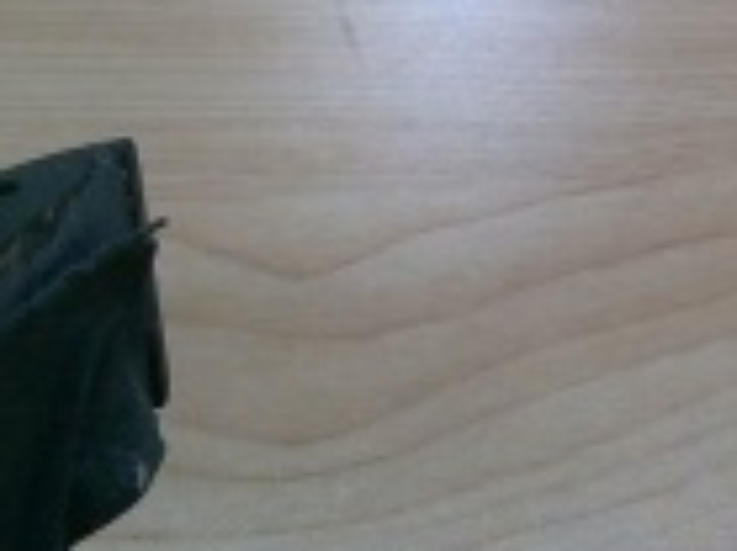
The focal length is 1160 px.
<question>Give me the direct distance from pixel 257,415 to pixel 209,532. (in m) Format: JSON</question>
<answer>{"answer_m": 0.015}</answer>
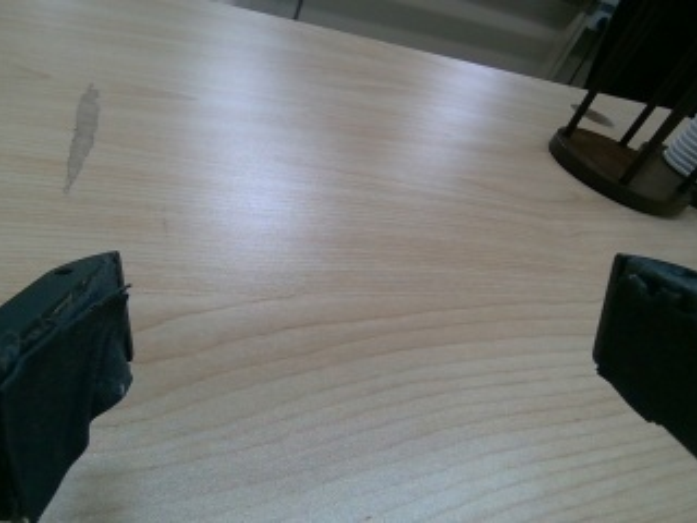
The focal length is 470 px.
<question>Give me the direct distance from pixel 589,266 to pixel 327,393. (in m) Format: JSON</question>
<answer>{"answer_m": 0.181}</answer>
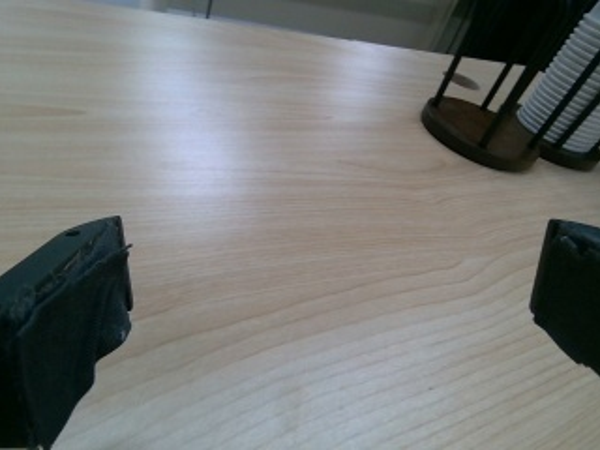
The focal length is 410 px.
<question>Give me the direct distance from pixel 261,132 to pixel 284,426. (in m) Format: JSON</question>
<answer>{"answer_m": 0.193}</answer>
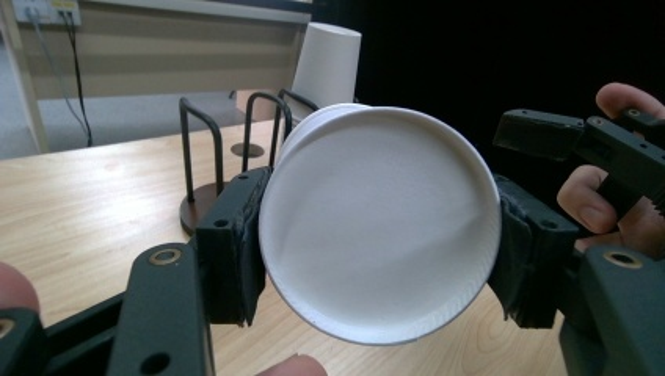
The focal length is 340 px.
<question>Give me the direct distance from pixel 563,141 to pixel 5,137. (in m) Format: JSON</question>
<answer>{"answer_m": 2.103}</answer>
